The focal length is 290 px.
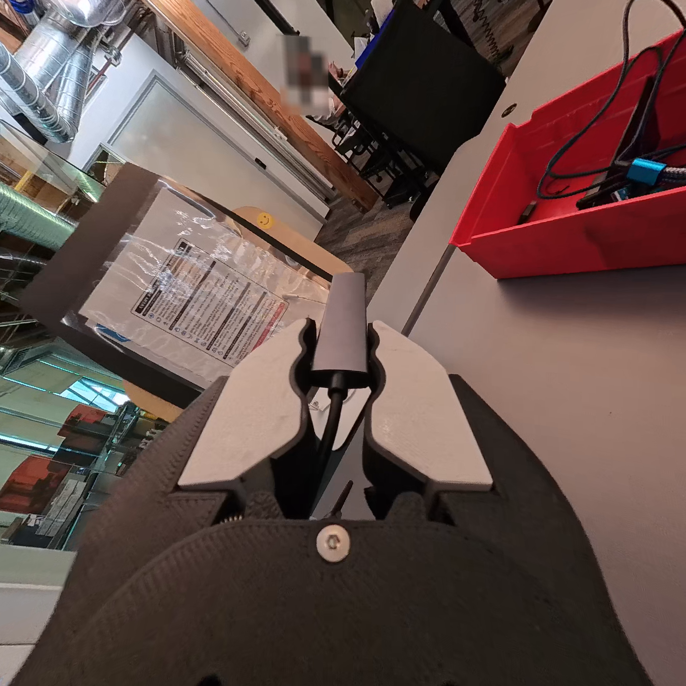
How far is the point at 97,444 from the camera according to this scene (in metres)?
3.689

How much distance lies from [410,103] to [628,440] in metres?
0.982

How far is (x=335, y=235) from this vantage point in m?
3.574

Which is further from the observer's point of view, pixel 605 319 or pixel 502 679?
pixel 605 319

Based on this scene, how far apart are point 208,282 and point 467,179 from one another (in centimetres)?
57.5

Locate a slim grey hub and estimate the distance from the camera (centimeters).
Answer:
(343, 319), 12.6 centimeters

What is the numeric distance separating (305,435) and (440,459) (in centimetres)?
3.3

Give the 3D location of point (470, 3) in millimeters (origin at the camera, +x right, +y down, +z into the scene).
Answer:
(1666, -4431, 3755)

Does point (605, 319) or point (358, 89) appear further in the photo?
point (358, 89)

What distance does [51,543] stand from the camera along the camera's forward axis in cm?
249.9

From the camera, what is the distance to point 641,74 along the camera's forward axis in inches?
12.17

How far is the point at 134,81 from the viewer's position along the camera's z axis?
3001 millimetres

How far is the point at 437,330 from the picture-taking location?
18.48 inches

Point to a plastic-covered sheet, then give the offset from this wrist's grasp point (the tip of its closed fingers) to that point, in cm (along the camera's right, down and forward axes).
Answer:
[193, 297], offset (-21.7, -5.7, 27.3)

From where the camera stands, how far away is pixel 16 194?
119.18 inches

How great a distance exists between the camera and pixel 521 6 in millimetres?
2655

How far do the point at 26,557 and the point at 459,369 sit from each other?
144.93 inches

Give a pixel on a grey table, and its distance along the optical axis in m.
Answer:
(538, 371), 0.322 m

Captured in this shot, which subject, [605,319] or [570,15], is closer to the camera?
[605,319]

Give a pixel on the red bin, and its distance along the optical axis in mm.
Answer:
(556,234), 296 mm

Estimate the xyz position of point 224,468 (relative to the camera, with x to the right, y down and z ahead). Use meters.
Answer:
(-0.027, 0.029, 0.066)

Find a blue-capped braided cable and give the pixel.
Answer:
[646, 172]
